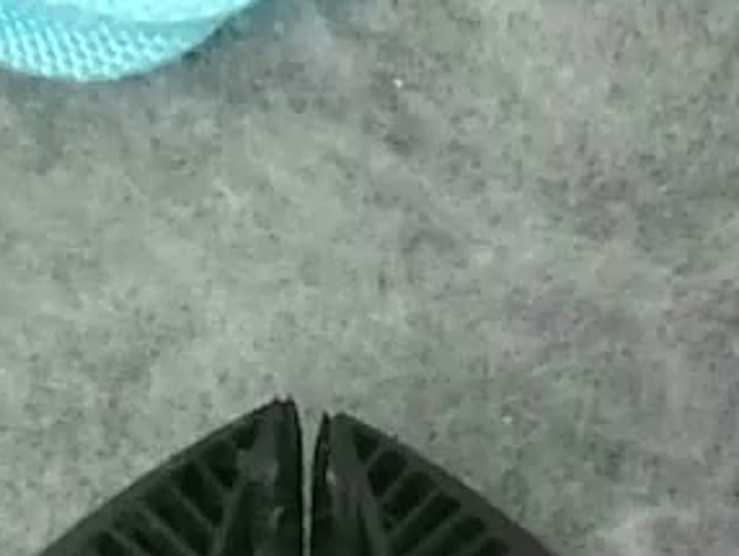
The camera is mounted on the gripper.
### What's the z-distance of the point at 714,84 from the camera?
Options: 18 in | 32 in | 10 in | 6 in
6 in

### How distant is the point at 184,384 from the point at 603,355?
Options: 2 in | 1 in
2 in

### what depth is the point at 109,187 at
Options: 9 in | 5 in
5 in

